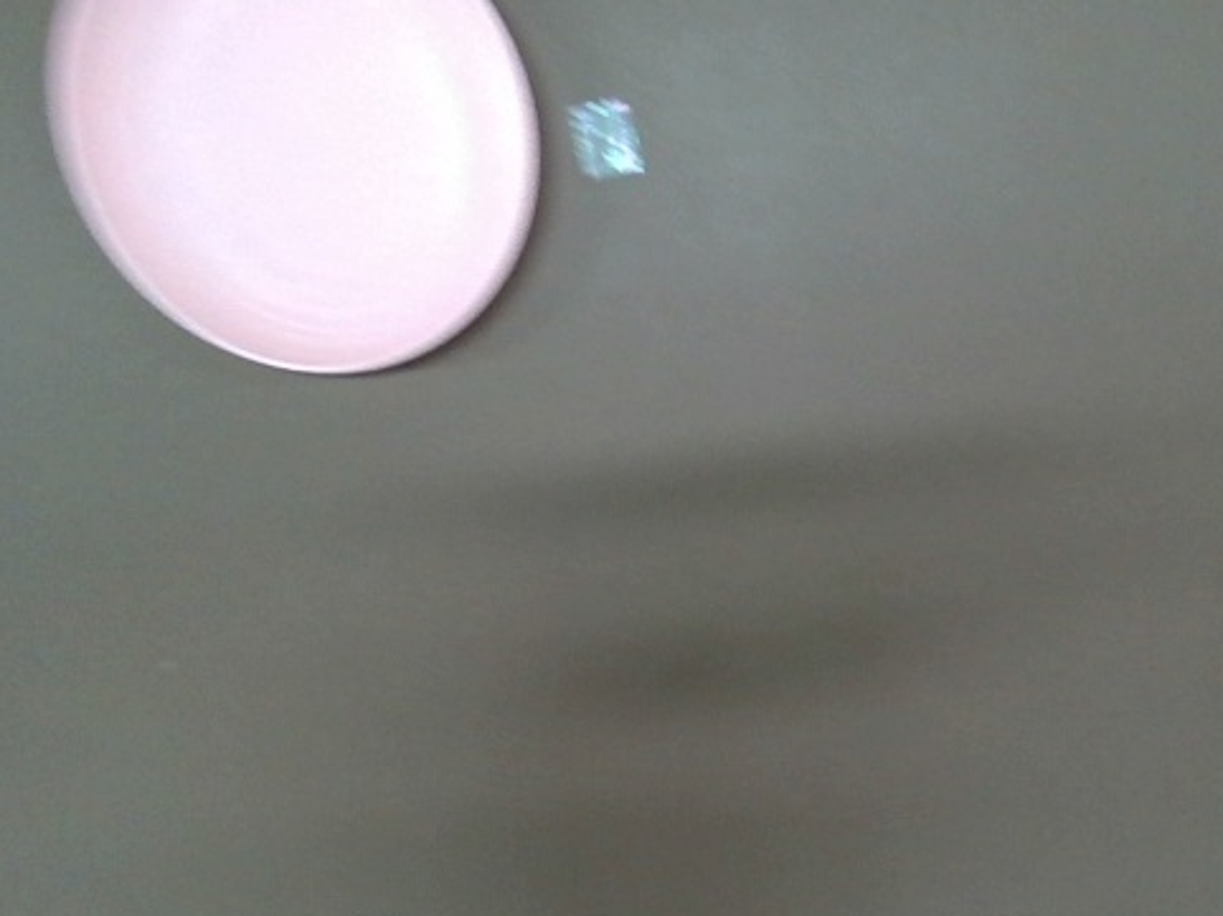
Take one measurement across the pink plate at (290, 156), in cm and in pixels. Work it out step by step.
Real size ≈ 20.4 cm
Edge pixels: (59, 164), (539, 164)
Apparent size = 539 - 59 = 480 px
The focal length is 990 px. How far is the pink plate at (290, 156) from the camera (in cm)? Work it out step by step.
Distance from the camera = focal length * real size / apparent size = 990 * 20.4 / 480 = 42.1 cm
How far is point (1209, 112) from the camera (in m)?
0.448
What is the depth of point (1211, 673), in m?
0.525
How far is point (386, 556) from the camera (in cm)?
49.6
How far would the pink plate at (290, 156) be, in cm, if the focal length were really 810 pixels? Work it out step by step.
Distance from the camera = focal length * real size / apparent size = 810 * 20.4 / 480 = 34.4 cm
